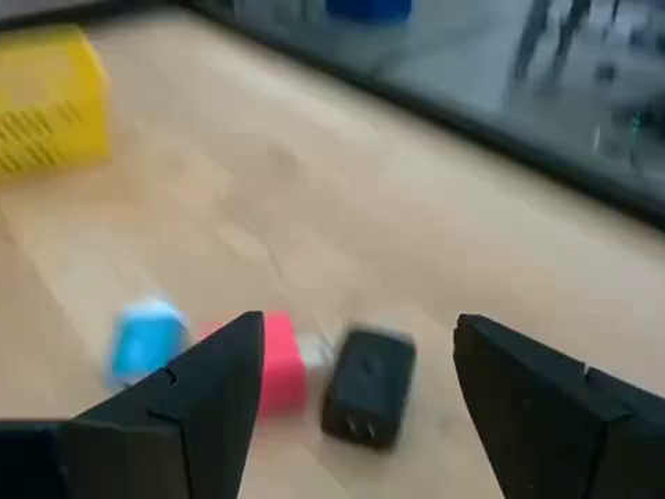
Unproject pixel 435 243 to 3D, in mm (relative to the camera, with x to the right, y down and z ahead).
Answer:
(63, -4, 280)

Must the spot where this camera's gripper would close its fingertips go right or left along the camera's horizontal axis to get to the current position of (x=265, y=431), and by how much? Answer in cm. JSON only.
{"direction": "left", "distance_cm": 3.5}

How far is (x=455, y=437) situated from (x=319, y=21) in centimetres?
317.7

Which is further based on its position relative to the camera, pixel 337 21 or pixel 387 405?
pixel 337 21

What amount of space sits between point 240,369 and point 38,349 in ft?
0.592

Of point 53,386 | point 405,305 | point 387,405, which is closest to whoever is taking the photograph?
point 387,405

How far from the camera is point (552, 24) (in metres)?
2.503

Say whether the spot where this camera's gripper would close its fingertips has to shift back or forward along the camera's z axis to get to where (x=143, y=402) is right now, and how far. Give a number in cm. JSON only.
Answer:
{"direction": "back", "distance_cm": 4.8}

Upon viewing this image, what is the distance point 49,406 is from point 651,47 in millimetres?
3106

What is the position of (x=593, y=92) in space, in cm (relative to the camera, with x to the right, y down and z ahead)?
(135.5, -81.8, 237.0)

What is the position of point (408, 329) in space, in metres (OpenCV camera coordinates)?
(0.038, 0.041, 0.232)

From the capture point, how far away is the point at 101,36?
49.8 cm

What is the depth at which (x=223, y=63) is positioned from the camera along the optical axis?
0.461m

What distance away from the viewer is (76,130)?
0.307 metres

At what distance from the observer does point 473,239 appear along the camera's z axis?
11.22 inches

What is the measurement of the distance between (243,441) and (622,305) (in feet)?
0.799

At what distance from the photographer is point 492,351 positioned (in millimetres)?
87

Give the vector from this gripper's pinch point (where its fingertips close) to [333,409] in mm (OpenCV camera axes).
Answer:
(-6, 43, 63)

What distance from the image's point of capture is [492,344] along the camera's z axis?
0.087 metres

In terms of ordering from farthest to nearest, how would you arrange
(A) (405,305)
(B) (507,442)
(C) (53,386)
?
(A) (405,305), (C) (53,386), (B) (507,442)

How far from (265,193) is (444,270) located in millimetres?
129

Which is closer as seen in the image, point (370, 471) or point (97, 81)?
point (370, 471)

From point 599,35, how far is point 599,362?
292.7 cm

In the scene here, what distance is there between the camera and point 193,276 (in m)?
0.249

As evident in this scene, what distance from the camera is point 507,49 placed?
2743 millimetres

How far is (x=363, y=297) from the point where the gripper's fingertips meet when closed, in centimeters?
13.7

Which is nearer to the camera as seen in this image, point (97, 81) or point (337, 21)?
point (97, 81)
